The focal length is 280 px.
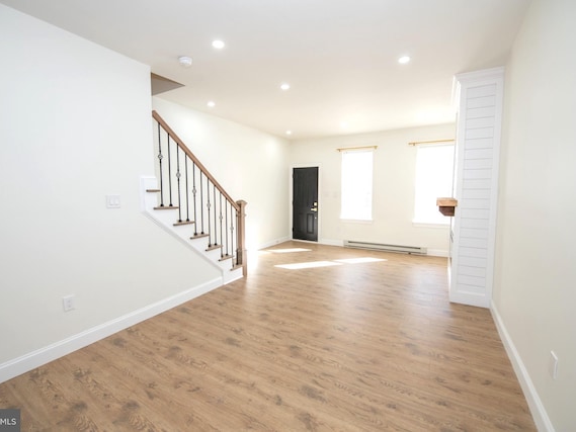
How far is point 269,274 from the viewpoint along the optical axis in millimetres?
4639

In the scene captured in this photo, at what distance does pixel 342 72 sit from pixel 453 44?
41.6 inches

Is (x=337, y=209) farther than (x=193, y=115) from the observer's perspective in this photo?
Yes

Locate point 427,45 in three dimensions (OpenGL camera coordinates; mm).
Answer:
(1291, 1590, -2665)

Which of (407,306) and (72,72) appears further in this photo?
(407,306)

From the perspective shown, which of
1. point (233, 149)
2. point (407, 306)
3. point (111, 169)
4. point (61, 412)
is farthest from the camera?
point (233, 149)

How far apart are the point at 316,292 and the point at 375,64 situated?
2.84 m

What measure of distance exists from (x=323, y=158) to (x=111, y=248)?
18.1 feet

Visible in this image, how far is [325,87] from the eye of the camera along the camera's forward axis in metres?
3.66

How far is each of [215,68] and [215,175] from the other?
235cm

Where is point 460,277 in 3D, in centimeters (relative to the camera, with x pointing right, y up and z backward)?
(210, -76, -353)

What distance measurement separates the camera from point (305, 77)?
332 centimetres

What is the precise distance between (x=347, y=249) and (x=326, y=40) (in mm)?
4965

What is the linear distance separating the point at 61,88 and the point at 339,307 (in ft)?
11.5

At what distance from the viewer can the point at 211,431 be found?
5.23 ft

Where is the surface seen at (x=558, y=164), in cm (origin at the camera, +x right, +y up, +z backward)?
(150, 29, -163)

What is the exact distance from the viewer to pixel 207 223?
16.1ft

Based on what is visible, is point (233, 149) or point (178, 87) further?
point (233, 149)

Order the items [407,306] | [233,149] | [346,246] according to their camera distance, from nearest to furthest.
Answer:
[407,306]
[233,149]
[346,246]

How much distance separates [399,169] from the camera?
6.30 meters

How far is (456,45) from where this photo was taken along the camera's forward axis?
268 centimetres

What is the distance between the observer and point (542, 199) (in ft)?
6.10

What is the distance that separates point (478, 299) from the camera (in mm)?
3456
